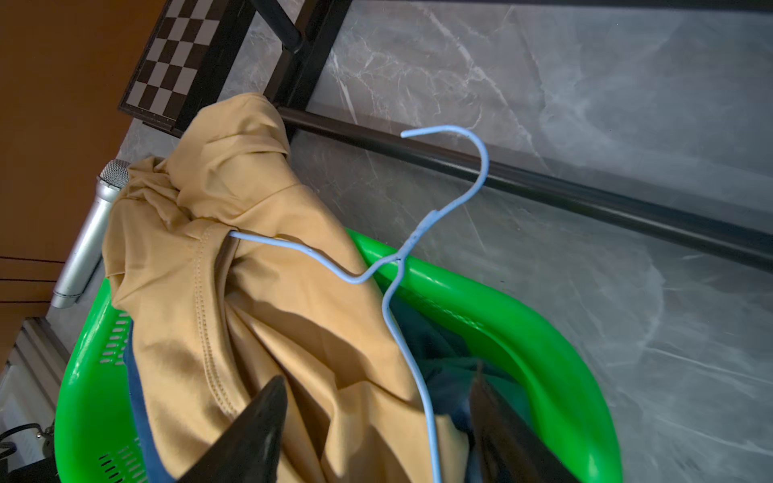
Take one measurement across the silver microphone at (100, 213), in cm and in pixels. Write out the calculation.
Real size ≈ 23.9 cm
Edge pixels: (63, 308), (121, 160)
Size in pixels = √((121 - 63)² + (308 - 160)²) = 159 px
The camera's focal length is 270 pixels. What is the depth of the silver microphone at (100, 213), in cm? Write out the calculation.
Depth = focal length · real size / size in pixels = 270 · 23.9 / 159 = 40.6 cm
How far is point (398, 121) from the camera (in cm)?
28.4
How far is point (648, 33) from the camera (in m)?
0.217
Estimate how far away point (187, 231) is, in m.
0.180
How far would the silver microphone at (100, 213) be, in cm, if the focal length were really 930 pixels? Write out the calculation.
Depth = focal length · real size / size in pixels = 930 · 23.9 / 159 = 139.8 cm
